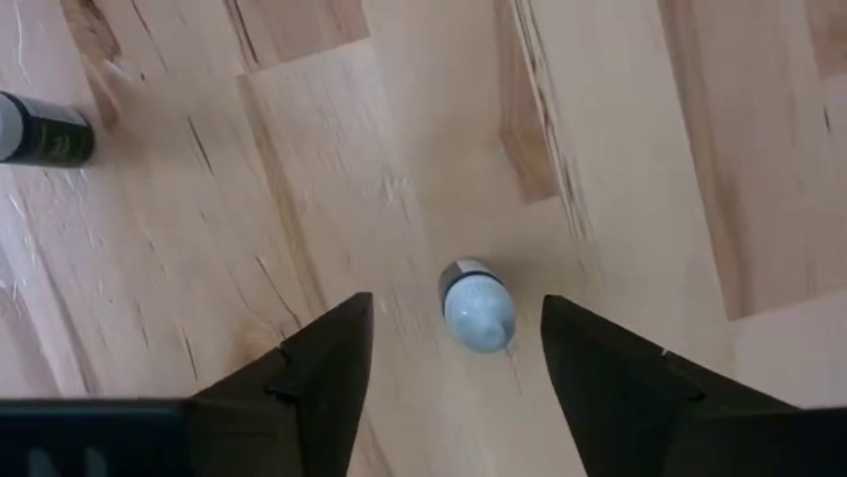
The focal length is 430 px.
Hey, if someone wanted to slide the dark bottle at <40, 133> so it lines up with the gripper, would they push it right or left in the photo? Right
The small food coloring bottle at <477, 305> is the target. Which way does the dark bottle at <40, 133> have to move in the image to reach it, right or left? Right
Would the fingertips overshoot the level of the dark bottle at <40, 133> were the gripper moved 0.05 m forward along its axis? Yes
